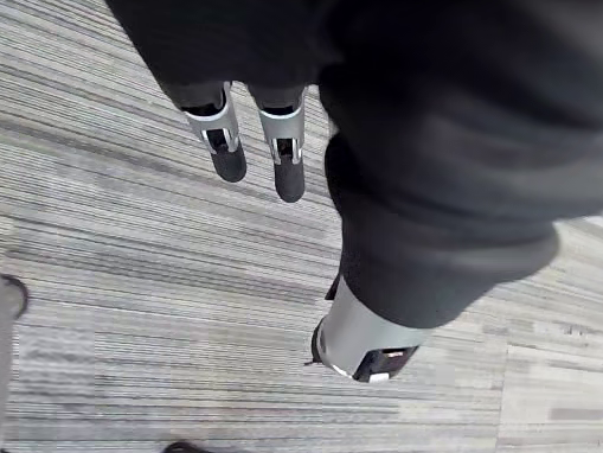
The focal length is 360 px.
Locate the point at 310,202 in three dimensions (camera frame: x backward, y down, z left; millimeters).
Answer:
(-644, -42, -18)

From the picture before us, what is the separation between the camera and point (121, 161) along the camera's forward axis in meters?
0.546

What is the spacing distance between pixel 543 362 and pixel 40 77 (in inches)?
45.26

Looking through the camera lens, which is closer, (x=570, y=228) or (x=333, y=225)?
(x=333, y=225)

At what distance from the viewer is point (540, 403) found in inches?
33.02

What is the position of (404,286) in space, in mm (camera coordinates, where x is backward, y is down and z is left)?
(-76, 13, -23)

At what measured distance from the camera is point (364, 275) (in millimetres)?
81

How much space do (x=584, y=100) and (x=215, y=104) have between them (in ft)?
0.329

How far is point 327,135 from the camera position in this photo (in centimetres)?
66.3

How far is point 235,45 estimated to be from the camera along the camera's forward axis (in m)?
0.070

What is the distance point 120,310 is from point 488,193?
57.2 cm

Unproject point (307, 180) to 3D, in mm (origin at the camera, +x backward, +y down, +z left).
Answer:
(-644, -80, -12)

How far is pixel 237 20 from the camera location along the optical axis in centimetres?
6.4

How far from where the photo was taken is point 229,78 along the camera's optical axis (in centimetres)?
8.0

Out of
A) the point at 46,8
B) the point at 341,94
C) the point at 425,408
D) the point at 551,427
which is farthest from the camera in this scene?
the point at 551,427

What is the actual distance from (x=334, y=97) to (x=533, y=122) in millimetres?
31

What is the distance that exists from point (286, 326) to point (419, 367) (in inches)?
12.32

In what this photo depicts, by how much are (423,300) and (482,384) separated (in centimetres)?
86.8

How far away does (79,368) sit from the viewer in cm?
51.3

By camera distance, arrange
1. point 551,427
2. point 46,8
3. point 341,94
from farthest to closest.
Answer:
point 551,427, point 46,8, point 341,94

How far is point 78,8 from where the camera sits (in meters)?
0.539

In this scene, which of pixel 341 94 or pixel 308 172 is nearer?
pixel 341 94
